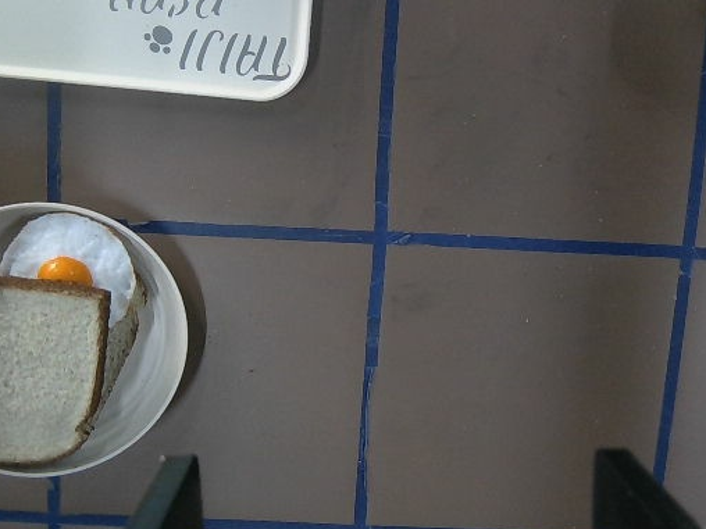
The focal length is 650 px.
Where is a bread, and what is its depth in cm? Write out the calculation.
Position in the image: (25, 340)
Opposite edges: (24, 279), (24, 464)
Apparent size = 464 - 279 = 185 px
Real size ≈ 13.9 cm
Depth = focal length × real size / apparent size = 650 × 13.9 / 185 = 48.8 cm
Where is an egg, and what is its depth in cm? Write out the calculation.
Position in the image: (59, 246)
Opposite edges: (18, 233), (133, 288)
Apparent size = √((133 - 18)² + (288 - 233)²) = 127 px
Real size ≈ 9.0 cm
Depth = focal length × real size / apparent size = 650 × 9.0 / 127 = 46.1 cm
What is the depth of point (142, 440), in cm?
51.4
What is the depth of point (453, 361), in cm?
50.7
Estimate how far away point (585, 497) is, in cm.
52.5
